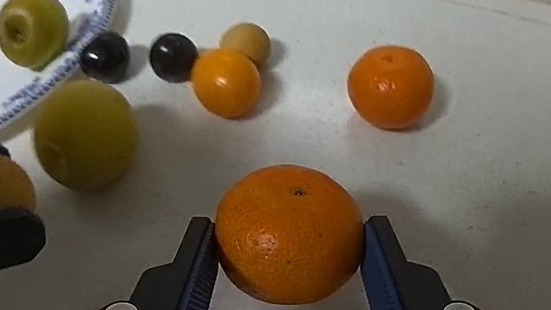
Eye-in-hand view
From the image, the width of the large orange is estimated at 1.5 inches.
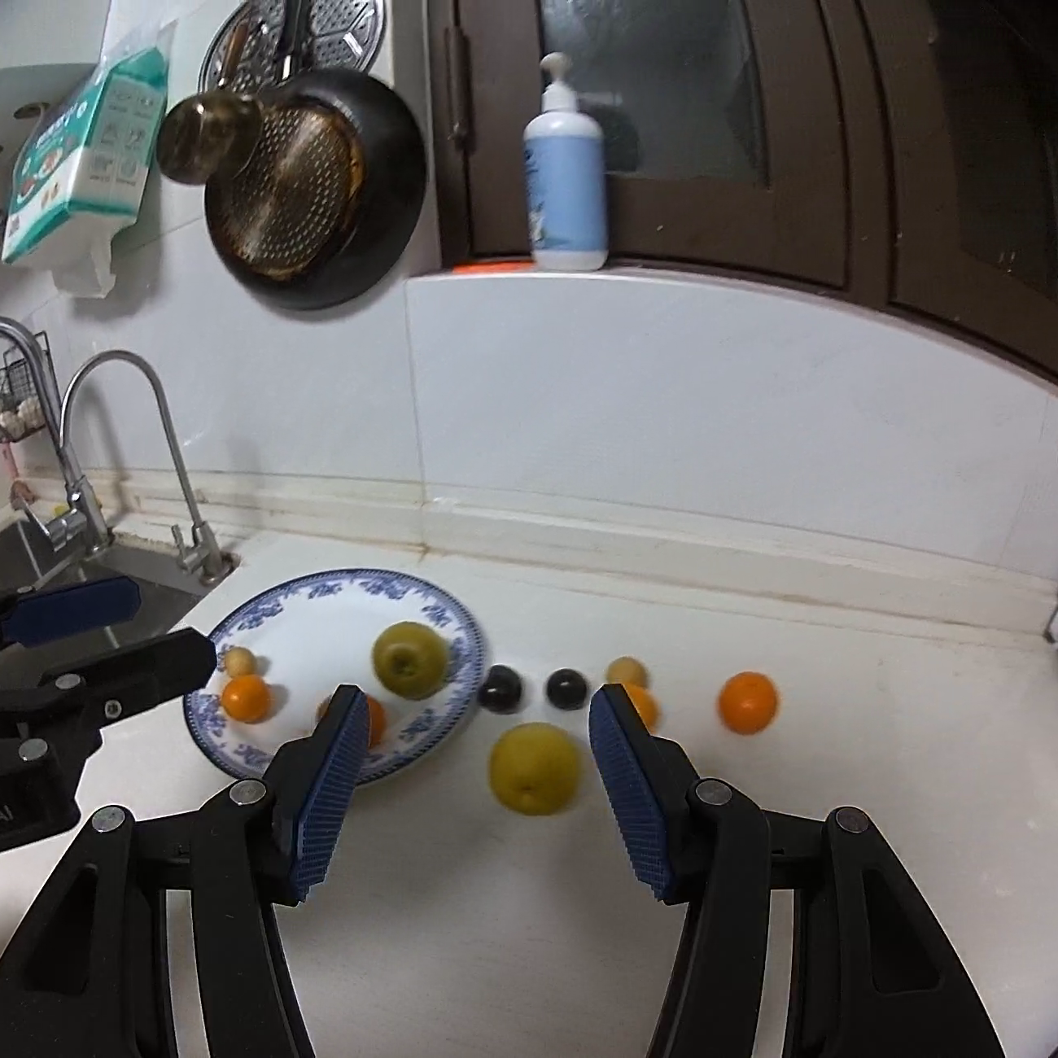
From the image, the width of the green apple is estimated at 1.9 inches.
